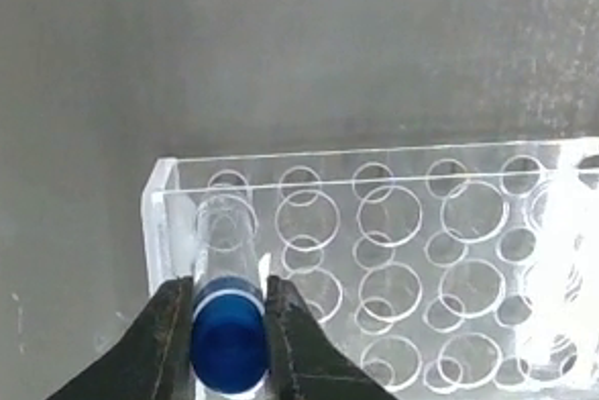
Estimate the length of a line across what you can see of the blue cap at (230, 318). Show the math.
Physical size ≈ 1.9 cm
Opposite edges: (230, 278), (230, 392)
Apparent size = 392 - 278 = 114 px
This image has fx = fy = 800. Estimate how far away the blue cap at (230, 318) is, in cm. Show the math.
Distance from the camera = focal length · physical size / apparent size = 800 · 1.9 / 114 = 13.3 cm
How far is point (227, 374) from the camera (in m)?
0.13
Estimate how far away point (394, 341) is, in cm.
22.5
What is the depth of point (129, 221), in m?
0.22
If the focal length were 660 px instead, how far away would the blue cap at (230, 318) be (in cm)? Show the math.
Distance from the camera = focal length · physical size / apparent size = 660 · 1.9 / 114 = 11.0 cm
